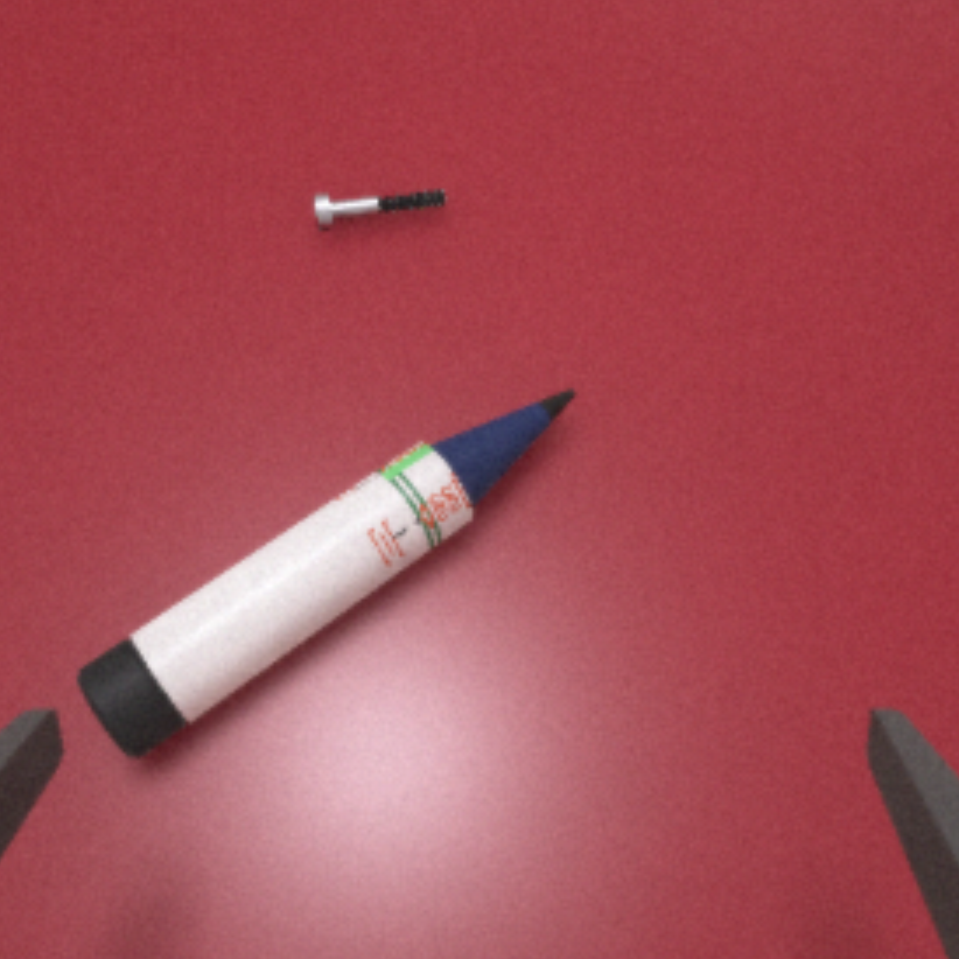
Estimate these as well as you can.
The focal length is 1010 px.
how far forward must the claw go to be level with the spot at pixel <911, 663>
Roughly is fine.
In the pointing direction, the distance still to close between the jaws and the spot at pixel <911, 663> is 0.05 m.
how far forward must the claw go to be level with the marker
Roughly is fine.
In the pointing direction, the distance still to close between the jaws and the marker is 0.04 m.
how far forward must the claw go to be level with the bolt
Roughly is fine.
In the pointing direction, the distance still to close between the jaws and the bolt is 0.12 m.
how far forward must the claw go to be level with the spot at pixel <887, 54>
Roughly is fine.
In the pointing direction, the distance still to close between the jaws and the spot at pixel <887, 54> is 0.18 m.
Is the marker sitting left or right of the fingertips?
In the photo, the marker is found to the left of the gripper.
